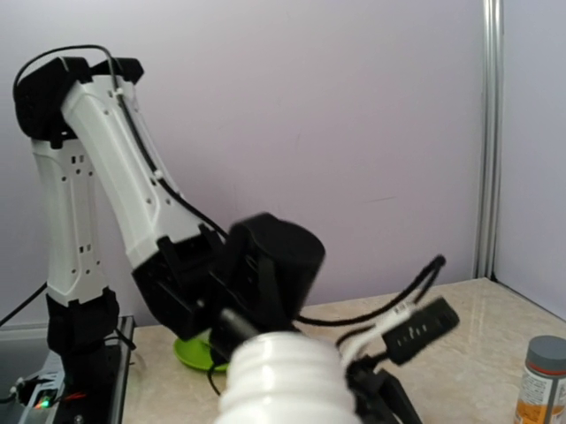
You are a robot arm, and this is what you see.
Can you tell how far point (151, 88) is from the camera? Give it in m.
0.720 meters.
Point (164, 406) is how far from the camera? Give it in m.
0.536 meters.
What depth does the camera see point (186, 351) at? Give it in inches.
25.8 inches.
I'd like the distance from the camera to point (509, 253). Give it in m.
0.880 meters.
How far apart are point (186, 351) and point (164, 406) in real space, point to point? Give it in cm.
12.5 centimeters.
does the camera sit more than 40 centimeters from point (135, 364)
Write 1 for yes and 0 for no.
1
